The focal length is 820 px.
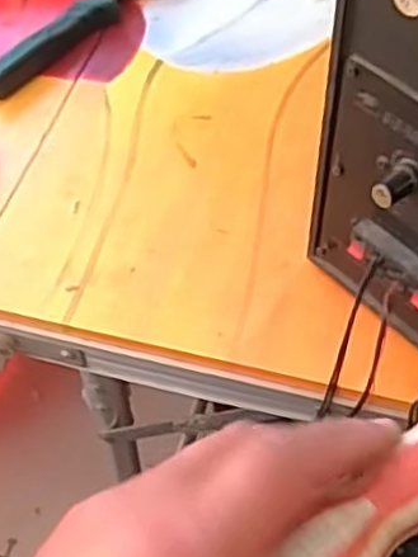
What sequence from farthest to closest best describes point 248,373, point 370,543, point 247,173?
point 247,173
point 248,373
point 370,543

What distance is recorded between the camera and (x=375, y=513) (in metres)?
0.22

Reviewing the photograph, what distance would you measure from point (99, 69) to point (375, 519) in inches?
15.63

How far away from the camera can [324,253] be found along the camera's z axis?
0.42 metres

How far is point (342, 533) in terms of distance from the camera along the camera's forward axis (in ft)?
0.70

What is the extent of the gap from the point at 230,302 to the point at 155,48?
20.9 cm

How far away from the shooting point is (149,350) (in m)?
0.42

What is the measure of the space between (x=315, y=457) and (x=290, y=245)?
9.84 inches

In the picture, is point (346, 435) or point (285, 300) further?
point (285, 300)

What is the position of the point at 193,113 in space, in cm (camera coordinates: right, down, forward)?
(-0.9, -10.1, 51.6)

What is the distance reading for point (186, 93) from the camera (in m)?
0.53

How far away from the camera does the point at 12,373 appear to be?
3.298ft

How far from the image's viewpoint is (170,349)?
424mm

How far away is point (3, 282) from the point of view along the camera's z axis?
1.449ft

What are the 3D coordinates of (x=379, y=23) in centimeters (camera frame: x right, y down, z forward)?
(6.3, -9.4, 31.4)

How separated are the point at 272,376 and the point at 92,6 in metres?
0.29

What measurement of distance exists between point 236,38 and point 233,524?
1.402 ft

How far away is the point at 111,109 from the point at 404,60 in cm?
24.6

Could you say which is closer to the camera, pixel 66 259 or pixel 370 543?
pixel 370 543

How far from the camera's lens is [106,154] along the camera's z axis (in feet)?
1.63

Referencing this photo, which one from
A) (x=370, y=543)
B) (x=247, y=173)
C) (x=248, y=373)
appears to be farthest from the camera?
(x=247, y=173)

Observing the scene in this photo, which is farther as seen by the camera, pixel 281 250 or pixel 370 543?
pixel 281 250

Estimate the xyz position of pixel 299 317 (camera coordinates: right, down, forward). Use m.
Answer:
(0.047, 0.021, 0.422)
